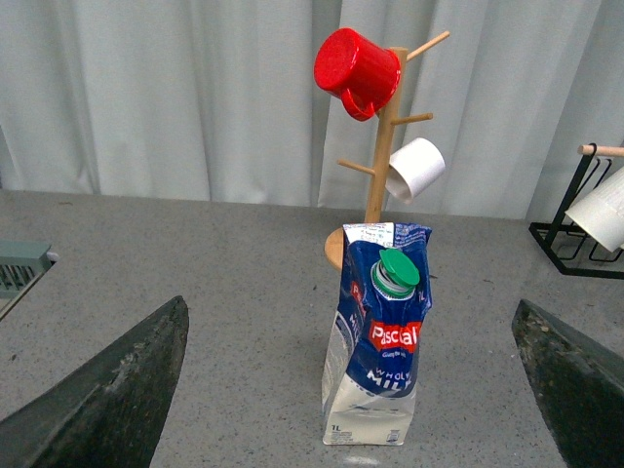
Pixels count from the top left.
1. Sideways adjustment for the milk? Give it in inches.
1.3 in right, roughly.
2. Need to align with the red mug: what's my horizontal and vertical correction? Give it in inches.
1.4 in right and 0.7 in up.
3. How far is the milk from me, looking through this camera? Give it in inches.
Roughly 10.0 in.
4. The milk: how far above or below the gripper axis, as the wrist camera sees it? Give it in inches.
The milk is 4.5 in down.
